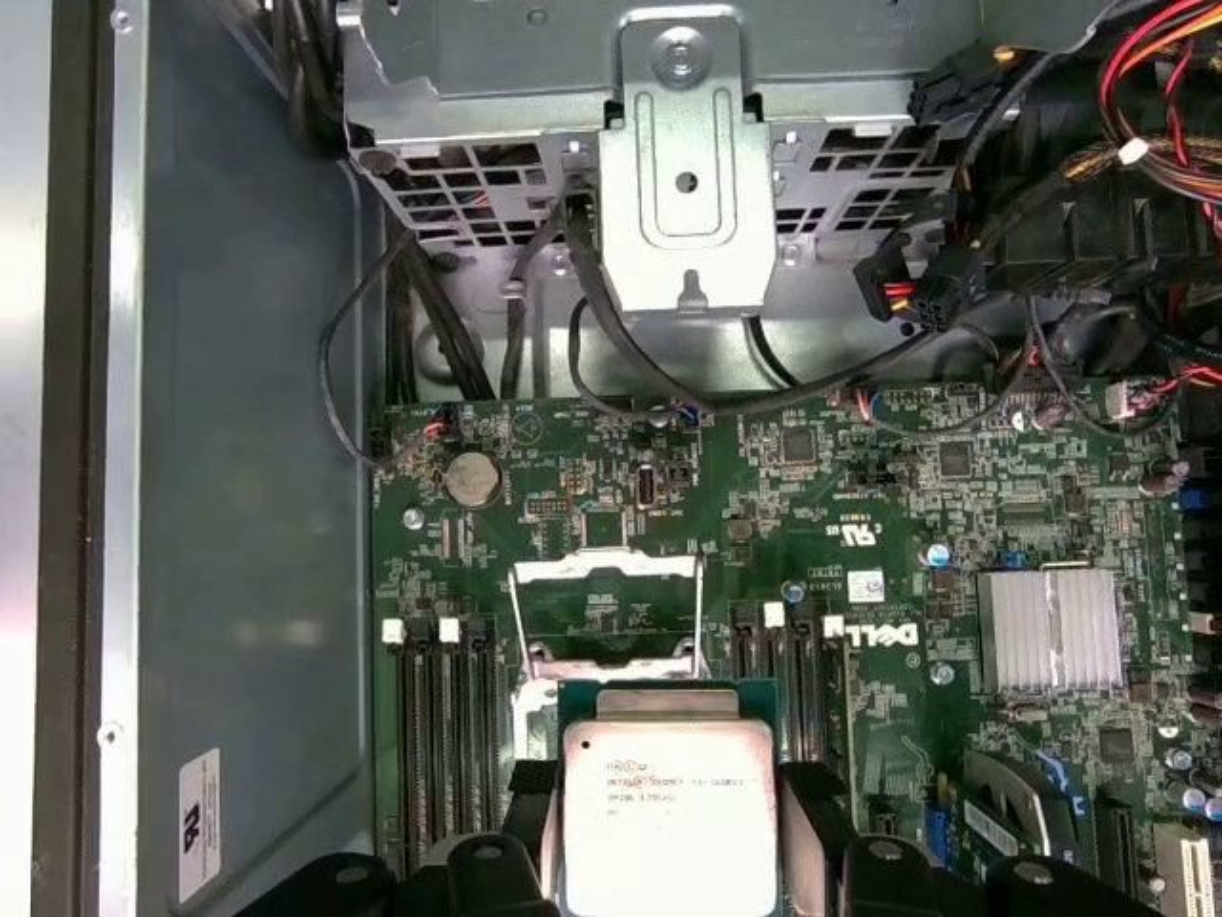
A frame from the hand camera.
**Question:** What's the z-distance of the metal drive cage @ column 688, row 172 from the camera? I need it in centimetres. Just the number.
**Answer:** 21.0

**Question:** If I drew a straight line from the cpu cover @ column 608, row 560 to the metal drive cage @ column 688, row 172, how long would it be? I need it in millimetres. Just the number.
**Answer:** 140

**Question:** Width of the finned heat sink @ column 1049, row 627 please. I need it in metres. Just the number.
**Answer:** 0.048

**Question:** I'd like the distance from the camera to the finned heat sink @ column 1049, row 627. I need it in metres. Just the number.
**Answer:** 0.266

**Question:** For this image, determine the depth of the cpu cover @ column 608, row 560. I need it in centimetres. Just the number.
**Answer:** 28.4

